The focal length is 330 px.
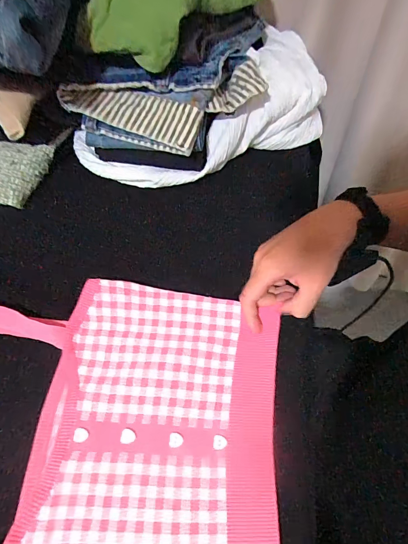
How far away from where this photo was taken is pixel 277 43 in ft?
1.901

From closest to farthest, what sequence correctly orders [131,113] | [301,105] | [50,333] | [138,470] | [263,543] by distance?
1. [263,543]
2. [138,470]
3. [50,333]
4. [131,113]
5. [301,105]

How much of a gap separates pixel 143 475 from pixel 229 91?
46.9 centimetres

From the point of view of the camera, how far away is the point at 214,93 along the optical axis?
17.69 inches

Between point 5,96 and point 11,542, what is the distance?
47.0cm

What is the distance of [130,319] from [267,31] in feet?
1.716

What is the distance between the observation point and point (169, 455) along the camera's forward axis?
0.973ft

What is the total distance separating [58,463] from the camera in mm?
296

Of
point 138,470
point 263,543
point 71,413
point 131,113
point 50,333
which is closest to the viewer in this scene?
point 263,543

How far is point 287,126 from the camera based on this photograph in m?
0.521

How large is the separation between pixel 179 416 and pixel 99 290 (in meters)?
0.161

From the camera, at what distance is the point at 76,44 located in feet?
1.383

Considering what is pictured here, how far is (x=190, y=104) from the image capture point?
1.442ft

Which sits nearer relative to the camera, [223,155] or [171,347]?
[171,347]

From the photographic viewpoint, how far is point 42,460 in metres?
0.301

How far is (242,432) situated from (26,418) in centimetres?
45.8

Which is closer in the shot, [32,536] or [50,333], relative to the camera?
[32,536]

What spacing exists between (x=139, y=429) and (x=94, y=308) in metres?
0.138

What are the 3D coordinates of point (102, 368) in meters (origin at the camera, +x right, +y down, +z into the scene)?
(-0.105, 0.103, 0.345)

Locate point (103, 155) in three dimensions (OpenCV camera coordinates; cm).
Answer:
(-14.0, -16.0, 49.0)

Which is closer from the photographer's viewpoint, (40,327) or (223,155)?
(40,327)

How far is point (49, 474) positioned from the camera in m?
0.291

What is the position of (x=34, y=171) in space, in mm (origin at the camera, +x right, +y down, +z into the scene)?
(-234, -136, 486)
